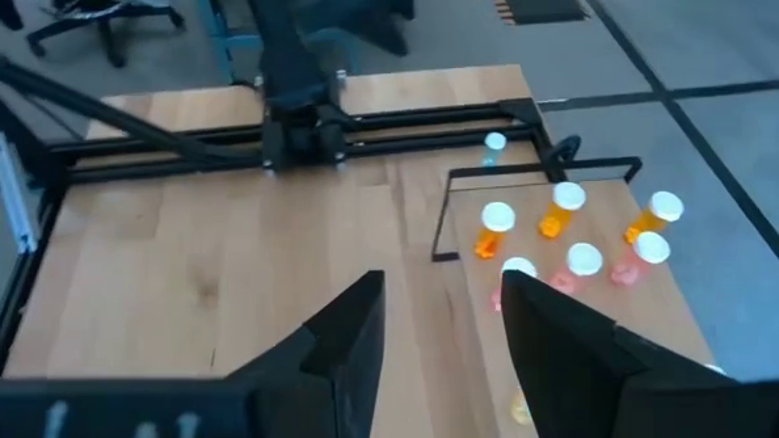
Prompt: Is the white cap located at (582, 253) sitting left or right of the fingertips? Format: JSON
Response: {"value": "right"}

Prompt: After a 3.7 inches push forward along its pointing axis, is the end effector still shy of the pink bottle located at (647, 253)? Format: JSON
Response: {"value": true}

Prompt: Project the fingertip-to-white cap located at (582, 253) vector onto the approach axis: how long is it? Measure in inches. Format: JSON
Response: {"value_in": 8.4}

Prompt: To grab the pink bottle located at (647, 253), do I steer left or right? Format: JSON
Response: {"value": "right"}

